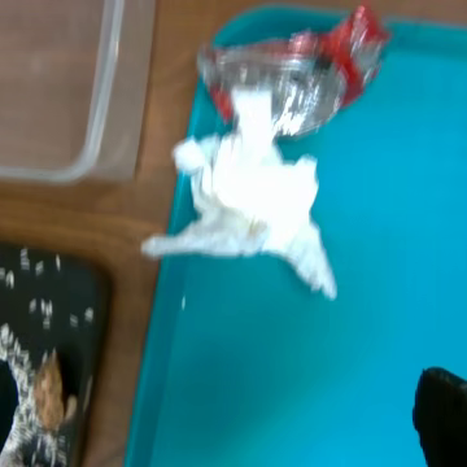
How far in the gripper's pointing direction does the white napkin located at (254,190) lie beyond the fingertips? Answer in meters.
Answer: 0.171 m
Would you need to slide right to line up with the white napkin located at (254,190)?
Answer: yes
